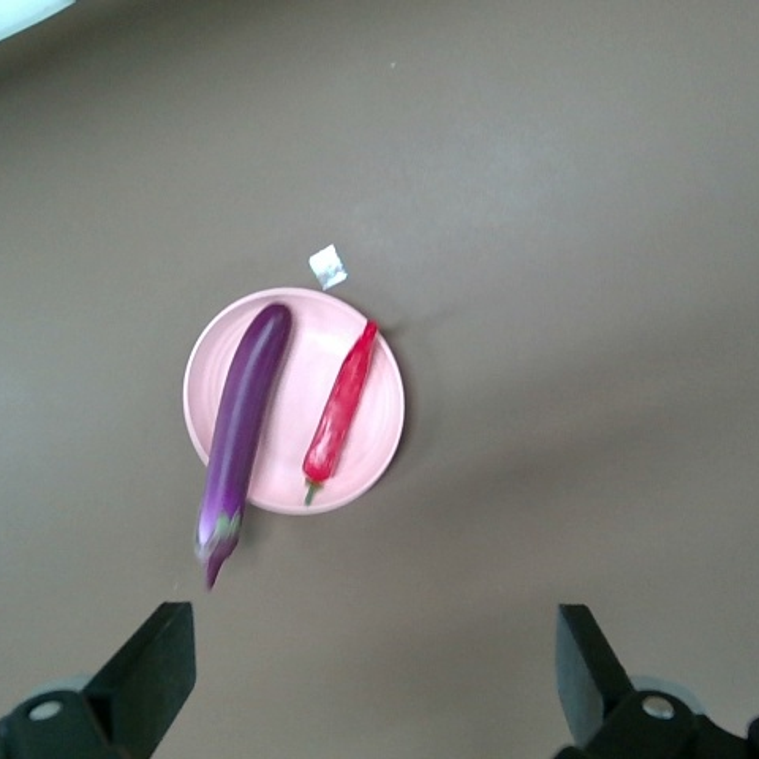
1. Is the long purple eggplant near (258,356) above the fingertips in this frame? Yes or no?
yes
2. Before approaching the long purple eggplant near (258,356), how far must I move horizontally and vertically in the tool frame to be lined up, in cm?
left 12.1 cm, then up 5.6 cm
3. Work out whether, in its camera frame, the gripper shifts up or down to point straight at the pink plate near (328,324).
up
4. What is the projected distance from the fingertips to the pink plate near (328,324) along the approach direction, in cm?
37.5 cm
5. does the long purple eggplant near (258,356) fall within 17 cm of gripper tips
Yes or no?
no
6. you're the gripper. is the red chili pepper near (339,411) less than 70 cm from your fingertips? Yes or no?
yes
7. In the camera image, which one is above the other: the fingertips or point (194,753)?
the fingertips
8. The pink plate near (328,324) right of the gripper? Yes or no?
no
